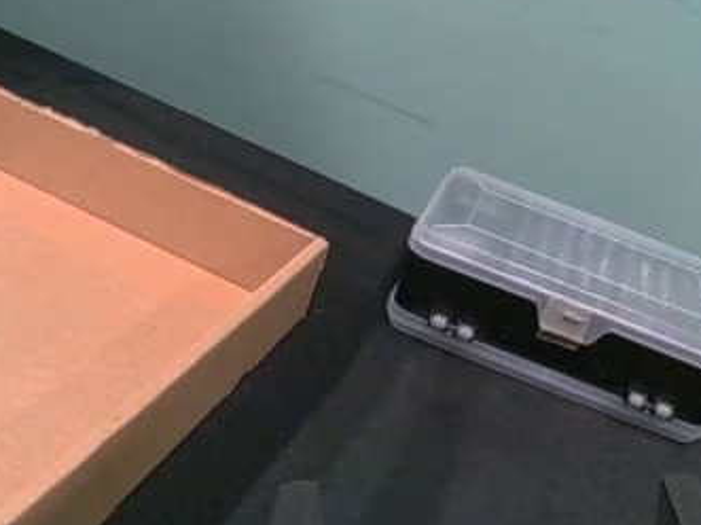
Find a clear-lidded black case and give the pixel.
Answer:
(577, 297)

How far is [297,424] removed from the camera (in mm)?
315

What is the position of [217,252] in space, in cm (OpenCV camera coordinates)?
(-5.8, -0.5, 37.3)

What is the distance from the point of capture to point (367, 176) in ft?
2.56

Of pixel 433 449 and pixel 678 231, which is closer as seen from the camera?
pixel 433 449

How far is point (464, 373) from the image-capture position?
0.37 metres

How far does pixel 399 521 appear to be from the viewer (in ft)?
0.94

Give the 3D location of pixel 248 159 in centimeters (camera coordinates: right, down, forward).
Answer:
(-5.6, -5.8, 47.7)

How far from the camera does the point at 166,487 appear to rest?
0.27 metres

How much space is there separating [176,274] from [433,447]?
0.14 metres

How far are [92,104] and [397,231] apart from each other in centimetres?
18.7

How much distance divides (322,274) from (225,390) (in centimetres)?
10.6

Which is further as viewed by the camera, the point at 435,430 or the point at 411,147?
the point at 411,147

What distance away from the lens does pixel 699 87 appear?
2.044 ft

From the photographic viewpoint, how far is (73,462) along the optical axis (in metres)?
0.22

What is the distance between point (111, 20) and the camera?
831 mm

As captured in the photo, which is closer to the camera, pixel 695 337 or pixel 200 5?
pixel 695 337

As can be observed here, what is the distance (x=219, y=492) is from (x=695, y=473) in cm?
20.5
